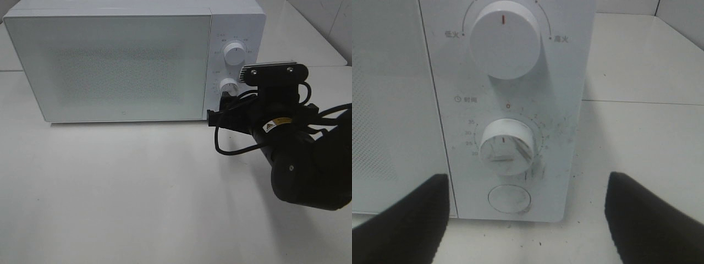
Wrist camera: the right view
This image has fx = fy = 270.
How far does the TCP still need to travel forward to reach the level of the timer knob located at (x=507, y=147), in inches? Around 2.3 inches to go.
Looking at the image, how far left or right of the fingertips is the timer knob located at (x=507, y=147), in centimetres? 1.3 centimetres to the left to line up with the timer knob located at (x=507, y=147).
